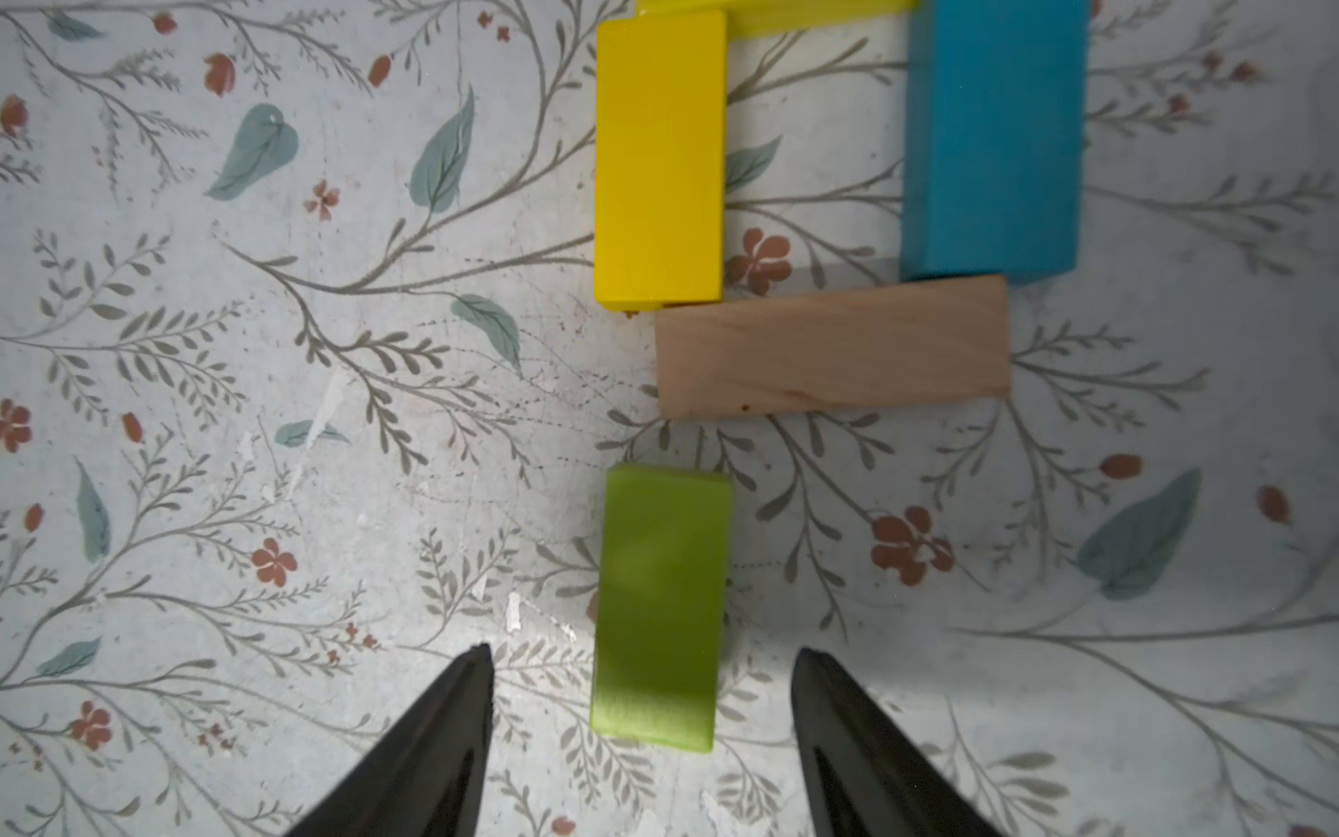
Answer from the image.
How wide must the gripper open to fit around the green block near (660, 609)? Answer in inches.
Something like 1.2 in.

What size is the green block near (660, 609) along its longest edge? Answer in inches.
Roughly 2.4 in at its longest.

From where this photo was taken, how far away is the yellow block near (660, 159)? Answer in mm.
About 107 mm.

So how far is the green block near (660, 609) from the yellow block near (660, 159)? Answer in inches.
Estimated: 3.8 in.

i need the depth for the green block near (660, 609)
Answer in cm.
Depth: 11.0 cm.

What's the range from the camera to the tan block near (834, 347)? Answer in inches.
Around 4.1 in.

